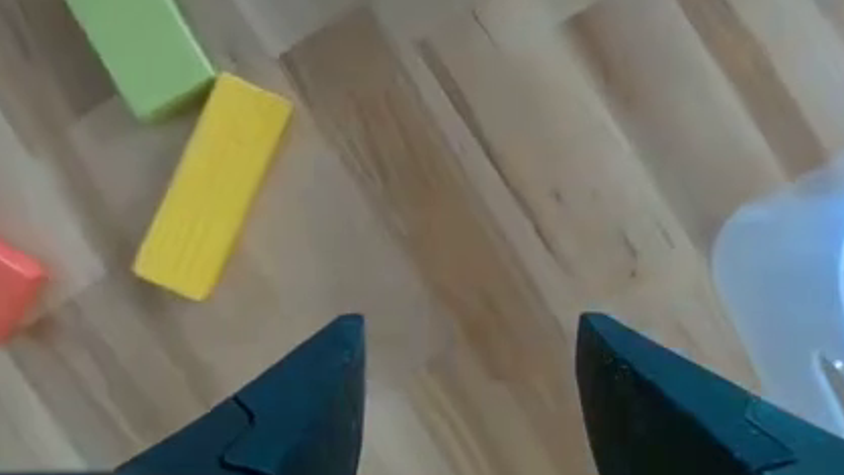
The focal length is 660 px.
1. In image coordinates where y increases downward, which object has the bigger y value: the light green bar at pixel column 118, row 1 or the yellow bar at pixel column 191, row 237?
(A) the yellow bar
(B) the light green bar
A
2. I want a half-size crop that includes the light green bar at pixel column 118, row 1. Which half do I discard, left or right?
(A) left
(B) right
B
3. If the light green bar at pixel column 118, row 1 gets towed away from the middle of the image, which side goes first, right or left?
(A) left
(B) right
A
